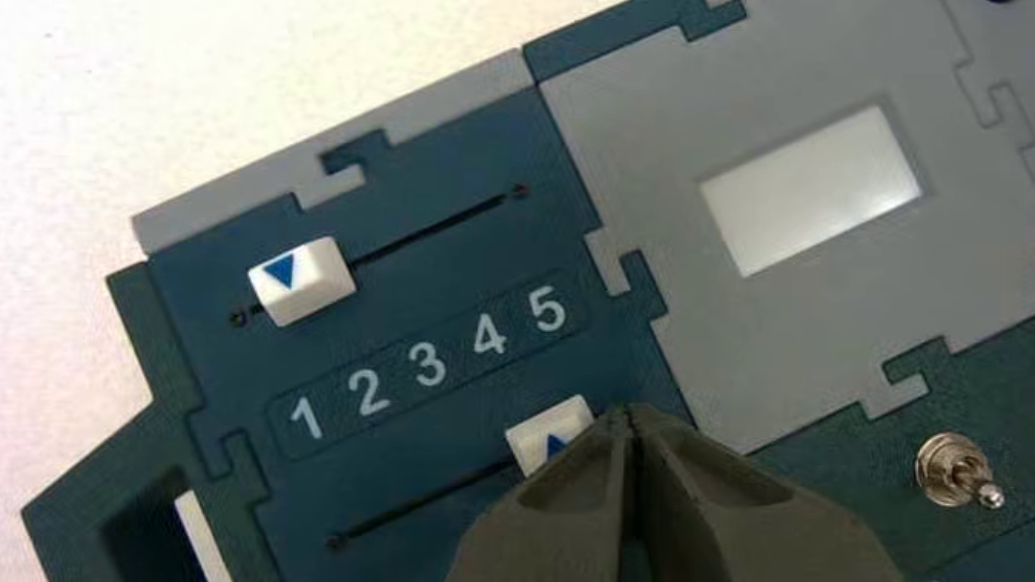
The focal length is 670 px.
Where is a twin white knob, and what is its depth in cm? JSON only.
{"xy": [301, 278], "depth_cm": 13.6}
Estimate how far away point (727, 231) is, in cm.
15.5
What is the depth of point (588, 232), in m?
0.154
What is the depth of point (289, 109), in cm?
24.1
